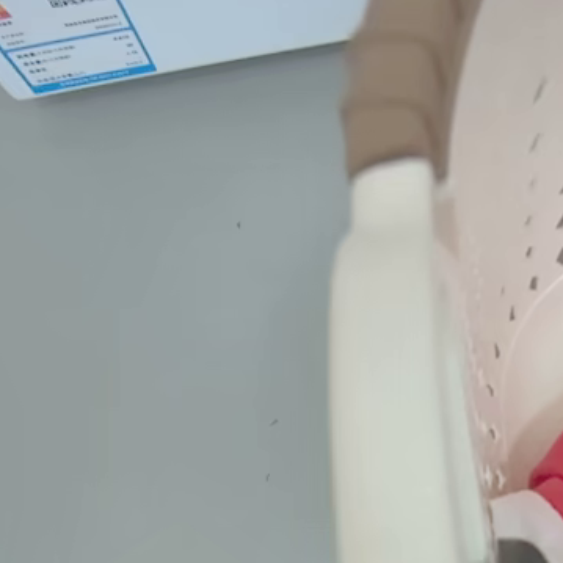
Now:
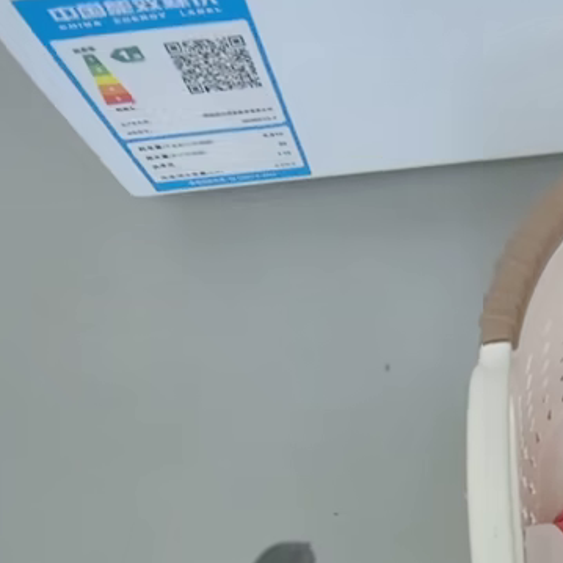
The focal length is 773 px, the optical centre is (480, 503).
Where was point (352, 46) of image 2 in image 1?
out of view
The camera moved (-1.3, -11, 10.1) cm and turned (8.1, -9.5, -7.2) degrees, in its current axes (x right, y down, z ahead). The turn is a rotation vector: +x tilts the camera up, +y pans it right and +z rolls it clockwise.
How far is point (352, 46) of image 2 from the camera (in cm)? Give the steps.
Match in image 1: out of view, so can't triangulate
Estimated depth ≈ 28.6 cm
